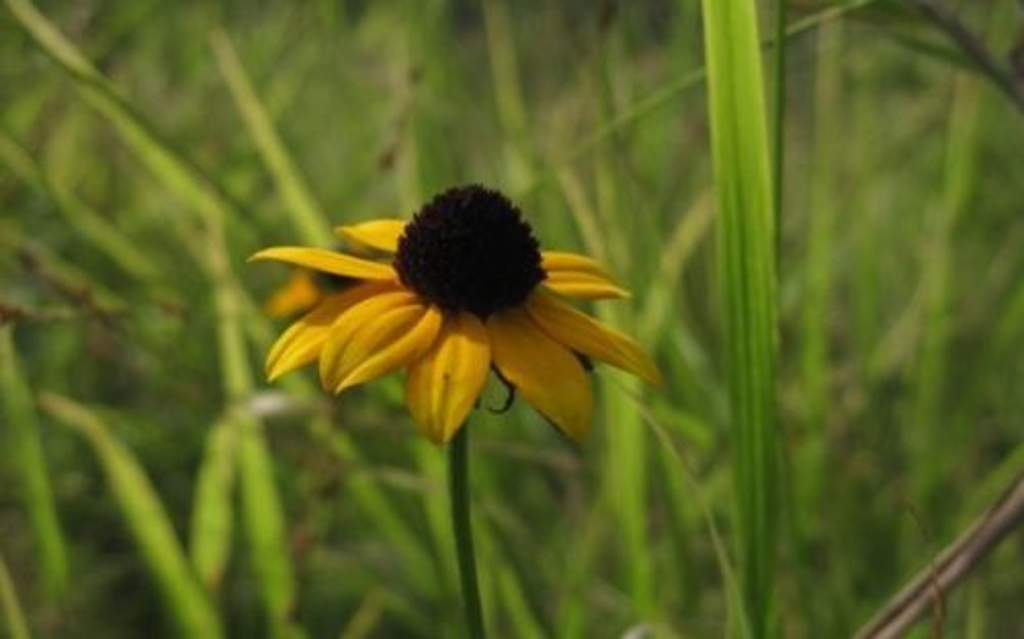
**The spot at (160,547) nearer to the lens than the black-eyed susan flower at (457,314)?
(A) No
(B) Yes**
A

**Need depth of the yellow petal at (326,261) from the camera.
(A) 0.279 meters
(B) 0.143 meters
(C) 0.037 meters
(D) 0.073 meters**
A

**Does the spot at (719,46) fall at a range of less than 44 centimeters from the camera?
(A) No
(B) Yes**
B

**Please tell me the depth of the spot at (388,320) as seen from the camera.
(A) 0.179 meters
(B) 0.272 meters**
B

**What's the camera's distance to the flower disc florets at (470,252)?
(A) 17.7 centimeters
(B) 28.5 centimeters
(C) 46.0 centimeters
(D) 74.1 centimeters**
B

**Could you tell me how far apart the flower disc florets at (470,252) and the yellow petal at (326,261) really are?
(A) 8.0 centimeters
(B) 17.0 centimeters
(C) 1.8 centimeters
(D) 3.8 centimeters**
C

